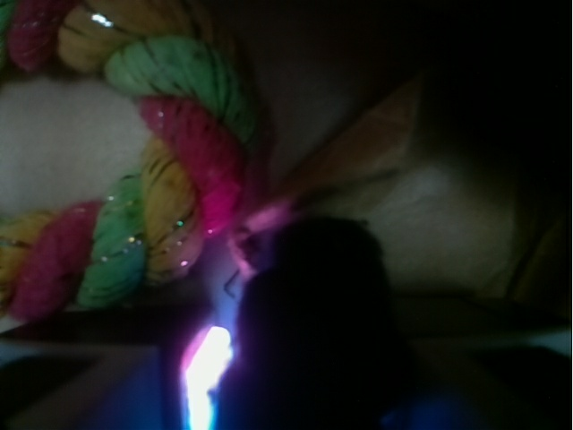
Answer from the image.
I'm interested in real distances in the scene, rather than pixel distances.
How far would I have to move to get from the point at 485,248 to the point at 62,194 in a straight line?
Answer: approx. 0.081 m
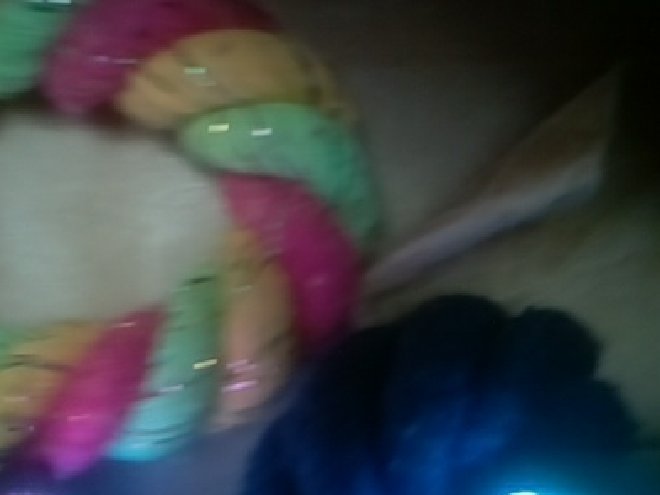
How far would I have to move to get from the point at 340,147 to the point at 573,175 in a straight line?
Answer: approx. 0.031 m
